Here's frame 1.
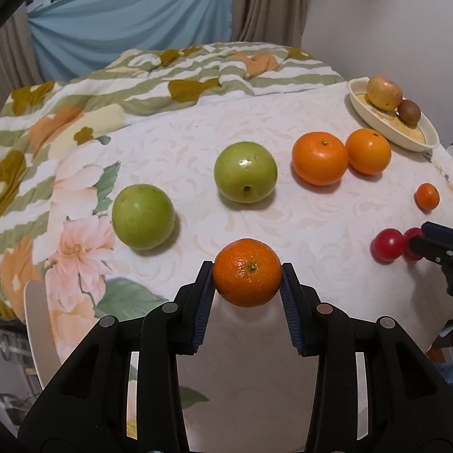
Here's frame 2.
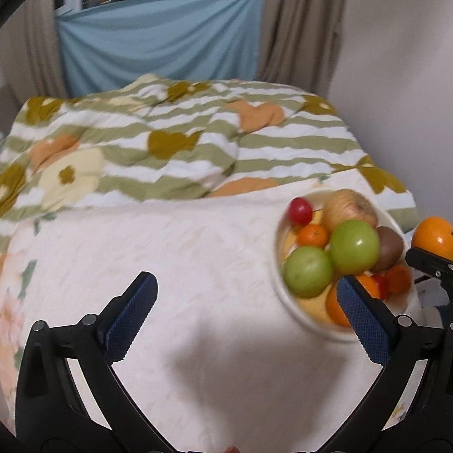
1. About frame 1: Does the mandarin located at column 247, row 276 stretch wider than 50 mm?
no
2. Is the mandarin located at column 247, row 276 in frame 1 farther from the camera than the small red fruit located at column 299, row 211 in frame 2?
no
